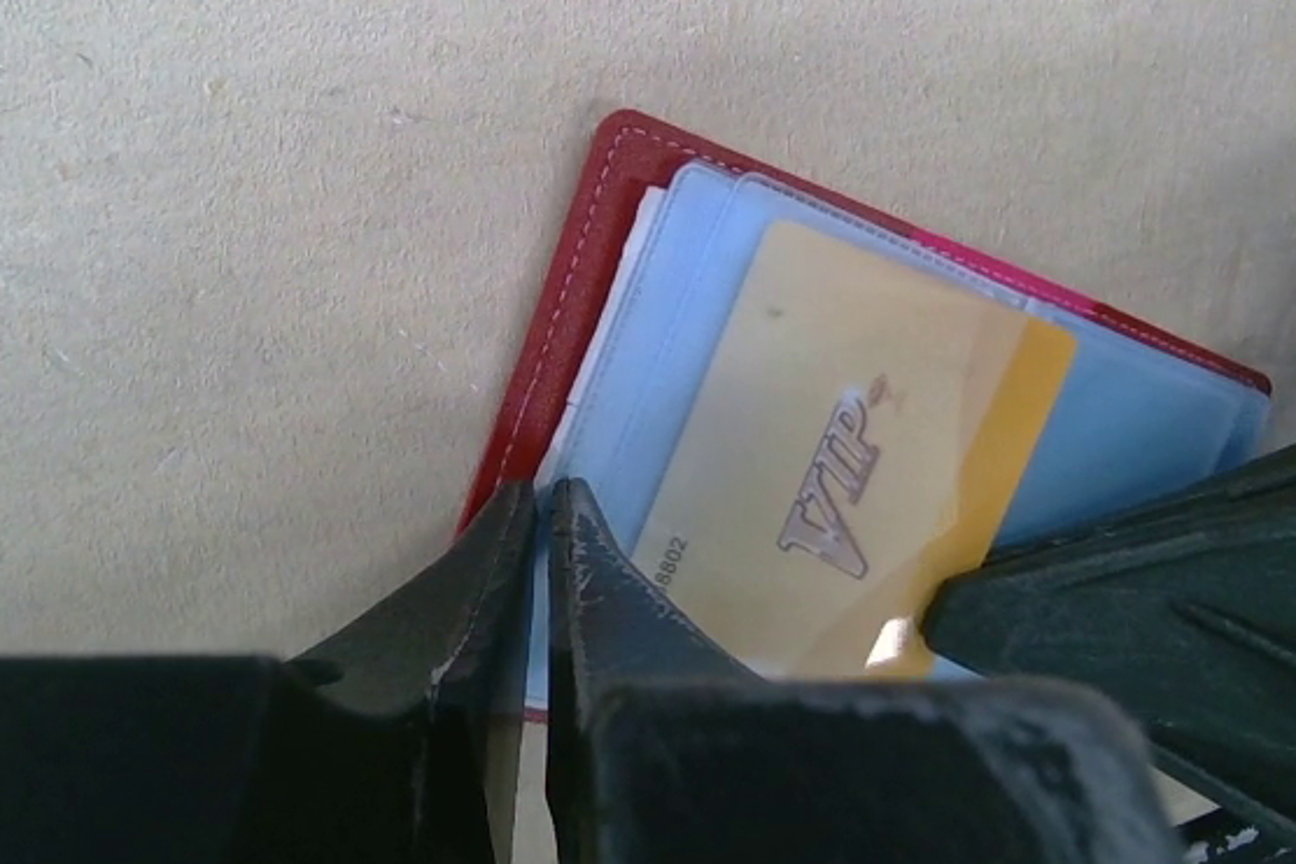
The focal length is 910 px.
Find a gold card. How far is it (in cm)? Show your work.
Location: (872, 404)
Opposite edges: (693, 410), (993, 534)
Size in the image = sqrt((993 - 693)^2 + (534 - 410)^2) = 325 px
Actual size ≈ 5.7 cm
Distance = focal length * actual size / size in the image = 910 * 5.7 / 325 = 16.0 cm
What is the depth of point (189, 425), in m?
0.138
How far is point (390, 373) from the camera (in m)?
0.145
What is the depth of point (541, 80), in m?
0.145
